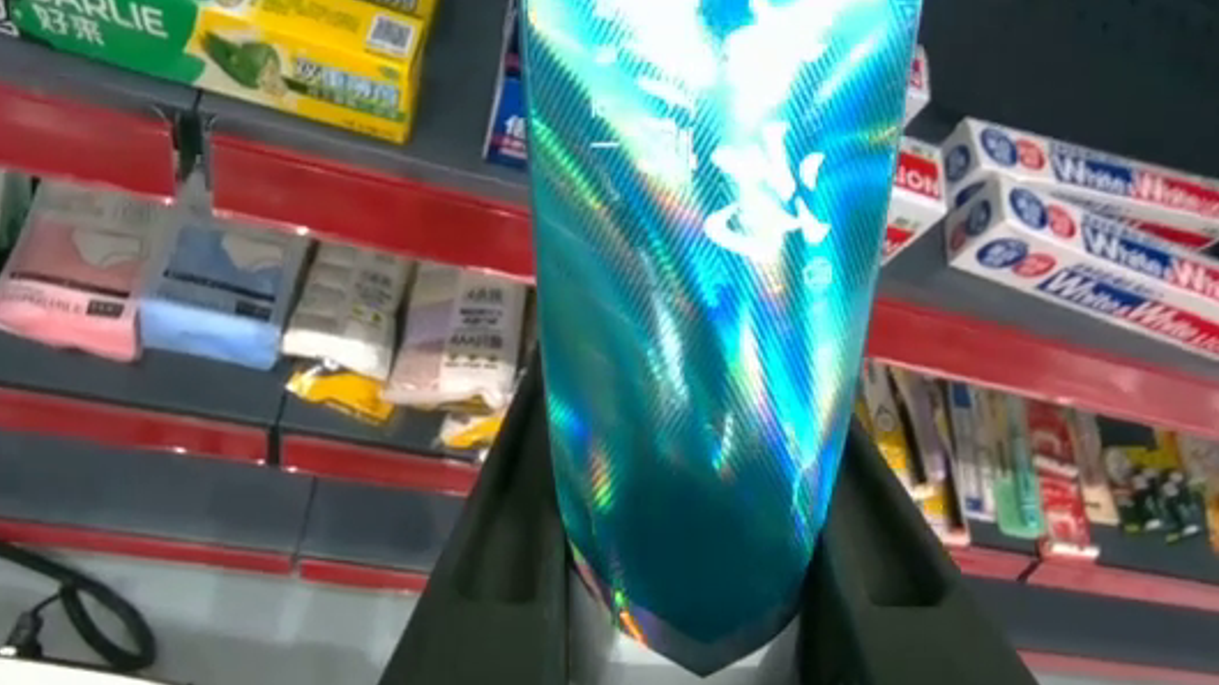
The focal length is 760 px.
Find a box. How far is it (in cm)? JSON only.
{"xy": [1042, 245], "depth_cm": 41.3}
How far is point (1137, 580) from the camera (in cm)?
96.2
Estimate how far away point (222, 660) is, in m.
1.099
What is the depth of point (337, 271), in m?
0.748
